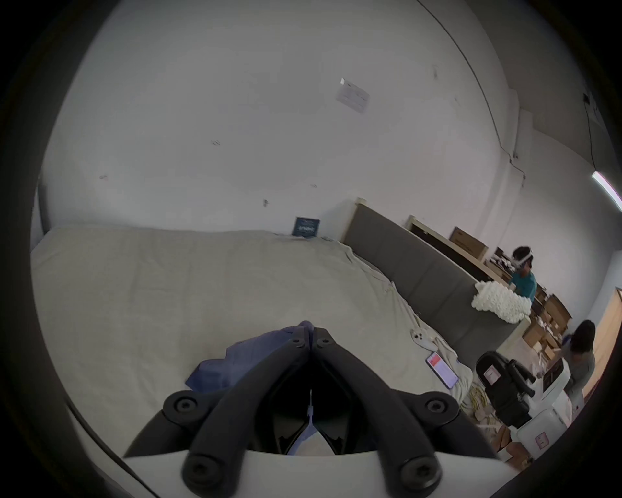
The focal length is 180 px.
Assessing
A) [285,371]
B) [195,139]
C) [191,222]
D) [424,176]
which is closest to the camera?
[285,371]

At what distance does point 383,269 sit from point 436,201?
5.014 ft

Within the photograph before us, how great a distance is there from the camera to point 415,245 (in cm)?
80.6

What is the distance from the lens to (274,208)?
1.066 metres

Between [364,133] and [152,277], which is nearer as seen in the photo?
[152,277]

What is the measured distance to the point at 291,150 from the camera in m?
0.919

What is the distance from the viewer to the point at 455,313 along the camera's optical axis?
0.577m

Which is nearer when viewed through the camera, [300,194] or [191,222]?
[191,222]

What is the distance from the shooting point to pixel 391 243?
93.1 cm

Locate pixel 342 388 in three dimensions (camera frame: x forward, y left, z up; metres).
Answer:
(0.060, -0.013, -0.056)

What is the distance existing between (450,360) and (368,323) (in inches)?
15.90

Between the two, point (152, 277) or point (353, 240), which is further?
point (353, 240)

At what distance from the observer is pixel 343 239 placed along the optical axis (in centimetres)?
131.1

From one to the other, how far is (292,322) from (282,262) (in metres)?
0.341

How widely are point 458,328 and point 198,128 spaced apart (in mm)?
1468

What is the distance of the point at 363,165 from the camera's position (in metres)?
1.164

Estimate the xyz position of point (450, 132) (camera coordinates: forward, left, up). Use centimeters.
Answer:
(132.7, -149.3, 125.9)

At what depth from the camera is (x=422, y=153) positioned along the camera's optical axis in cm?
132.3

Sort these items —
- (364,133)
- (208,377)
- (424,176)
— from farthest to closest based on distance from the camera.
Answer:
(424,176)
(364,133)
(208,377)

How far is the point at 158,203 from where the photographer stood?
2.393 ft

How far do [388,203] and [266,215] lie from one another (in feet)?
3.386

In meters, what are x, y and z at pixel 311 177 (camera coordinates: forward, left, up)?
(1.056, 0.001, 0.438)

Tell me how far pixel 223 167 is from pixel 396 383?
3.833 ft
